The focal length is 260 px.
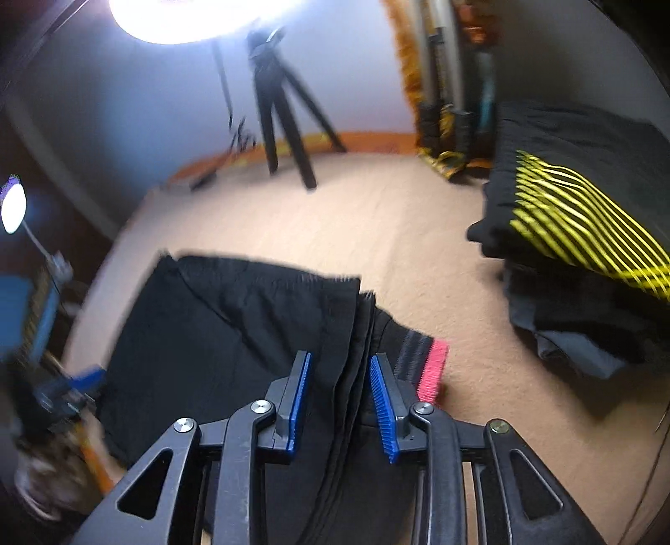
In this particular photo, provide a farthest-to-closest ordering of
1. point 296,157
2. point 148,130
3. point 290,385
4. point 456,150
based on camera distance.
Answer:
point 148,130, point 296,157, point 456,150, point 290,385

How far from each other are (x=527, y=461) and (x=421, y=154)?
12.67 inches

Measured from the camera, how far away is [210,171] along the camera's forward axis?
0.41m

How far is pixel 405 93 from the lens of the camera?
0.24 m

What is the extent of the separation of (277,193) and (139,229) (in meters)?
0.36

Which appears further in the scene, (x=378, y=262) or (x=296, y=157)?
(x=296, y=157)

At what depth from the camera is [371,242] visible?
22.6 centimetres

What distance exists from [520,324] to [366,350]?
4.14 inches

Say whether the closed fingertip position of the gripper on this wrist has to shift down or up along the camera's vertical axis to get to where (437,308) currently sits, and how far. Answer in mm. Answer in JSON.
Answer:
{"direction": "up", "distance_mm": 24}

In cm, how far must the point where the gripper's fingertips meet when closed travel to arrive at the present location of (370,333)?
3.4

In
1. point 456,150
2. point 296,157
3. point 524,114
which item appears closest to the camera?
point 524,114

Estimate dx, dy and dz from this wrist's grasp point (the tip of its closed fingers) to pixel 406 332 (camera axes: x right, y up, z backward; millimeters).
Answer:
(40, 13, -20)

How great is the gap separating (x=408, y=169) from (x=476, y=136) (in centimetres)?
9.1

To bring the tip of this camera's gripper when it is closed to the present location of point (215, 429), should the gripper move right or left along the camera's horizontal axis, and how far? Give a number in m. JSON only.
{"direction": "left", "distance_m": 0.040}

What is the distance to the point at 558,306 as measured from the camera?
0.11 meters

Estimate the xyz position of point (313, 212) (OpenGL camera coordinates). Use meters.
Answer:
(-0.025, 0.084, -0.266)

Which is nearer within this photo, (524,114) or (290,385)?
(290,385)

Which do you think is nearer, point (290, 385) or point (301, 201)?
point (290, 385)

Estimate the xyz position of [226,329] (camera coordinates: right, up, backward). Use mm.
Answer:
(-95, -32, -208)

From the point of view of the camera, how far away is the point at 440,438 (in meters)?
0.06

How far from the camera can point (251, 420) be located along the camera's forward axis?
2.74 inches

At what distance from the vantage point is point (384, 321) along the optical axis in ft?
0.52

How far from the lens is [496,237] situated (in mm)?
129

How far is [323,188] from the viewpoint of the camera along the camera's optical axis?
0.932 ft

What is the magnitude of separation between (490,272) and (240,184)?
1.149ft

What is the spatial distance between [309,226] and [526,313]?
21.0 cm

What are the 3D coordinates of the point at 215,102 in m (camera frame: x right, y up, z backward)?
(-0.230, 0.358, -0.350)
